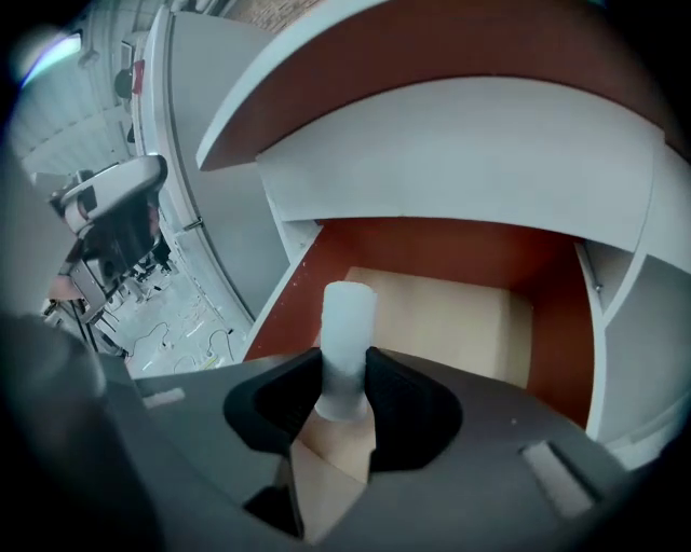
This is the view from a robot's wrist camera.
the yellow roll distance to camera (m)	not in view
the spot at pixel (244, 293)-the spot at pixel (347, 412) closer to camera	spot at pixel (347, 412)
small white cylinder in view	1
